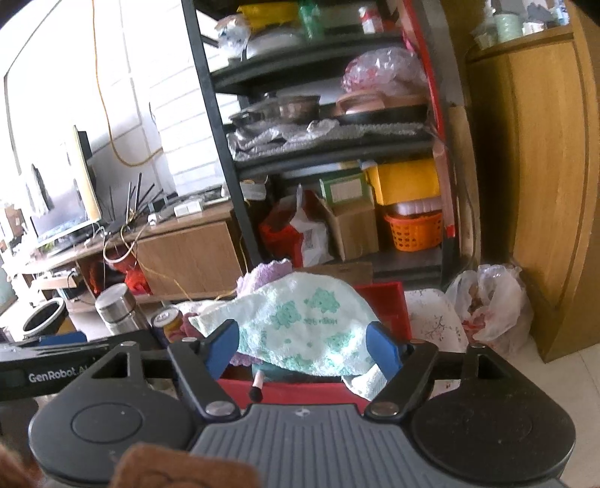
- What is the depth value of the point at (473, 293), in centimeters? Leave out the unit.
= 61.2
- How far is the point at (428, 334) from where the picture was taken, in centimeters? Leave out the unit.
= 38.4
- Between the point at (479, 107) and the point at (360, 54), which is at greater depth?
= point at (479, 107)
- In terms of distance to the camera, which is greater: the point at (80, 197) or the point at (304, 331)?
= point at (80, 197)
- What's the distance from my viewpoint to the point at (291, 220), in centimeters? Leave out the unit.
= 85.8
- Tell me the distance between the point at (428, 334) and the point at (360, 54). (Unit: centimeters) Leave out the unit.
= 60.3
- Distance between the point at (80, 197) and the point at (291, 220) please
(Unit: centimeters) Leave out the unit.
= 108.2
